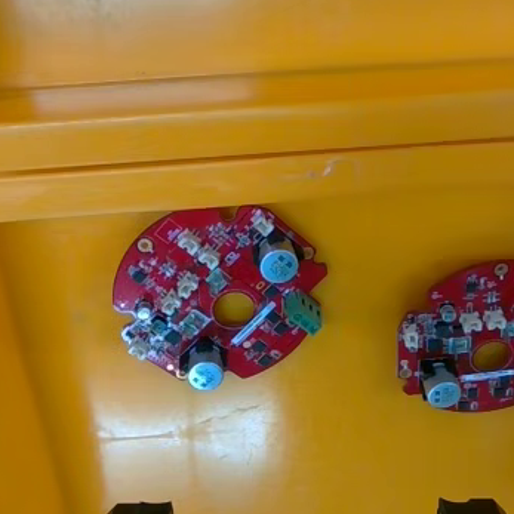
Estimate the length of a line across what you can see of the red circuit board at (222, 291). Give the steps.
Actual span ≈ 8.6 cm
Edge pixels: (113, 291), (308, 291)
Apparent span = 308 − 113 = 195 px
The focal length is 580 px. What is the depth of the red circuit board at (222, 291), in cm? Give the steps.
Distance = focal length × actual span ÷ apparent span = 580 × 8.6 ÷ 195 = 25.6 cm
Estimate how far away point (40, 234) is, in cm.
25.3
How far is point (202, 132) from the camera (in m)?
0.18
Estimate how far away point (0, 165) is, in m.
0.18
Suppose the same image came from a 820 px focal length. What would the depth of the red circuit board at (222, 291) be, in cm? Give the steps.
Distance = focal length × actual span ÷ apparent span = 820 × 8.6 ÷ 195 = 36.2 cm
